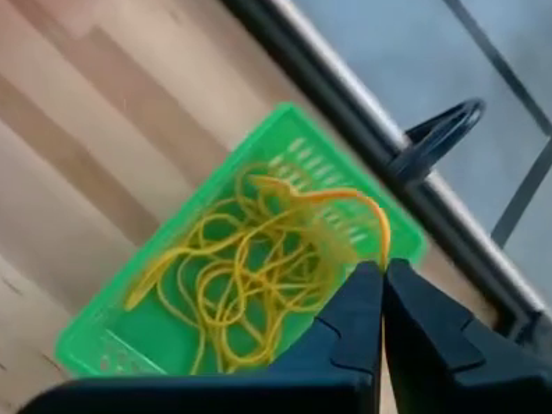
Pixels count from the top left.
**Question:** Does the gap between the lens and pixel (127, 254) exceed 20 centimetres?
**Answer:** yep

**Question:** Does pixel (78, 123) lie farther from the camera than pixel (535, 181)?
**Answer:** nope

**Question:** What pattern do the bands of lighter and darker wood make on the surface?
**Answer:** Stripes

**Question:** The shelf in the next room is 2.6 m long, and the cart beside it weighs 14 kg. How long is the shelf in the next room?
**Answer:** The shelf in the next room is 2.6 m long.

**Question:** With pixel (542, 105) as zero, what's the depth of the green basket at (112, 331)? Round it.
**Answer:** -148 centimetres

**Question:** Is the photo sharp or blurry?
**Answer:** The photo is somewhat blurry.

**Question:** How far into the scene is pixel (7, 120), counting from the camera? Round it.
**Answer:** 24 centimetres

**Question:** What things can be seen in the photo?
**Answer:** There is a green basket, a tangled yellow cord, a wooden surface, a dark gripper, and a metal edge with a black loop on it.

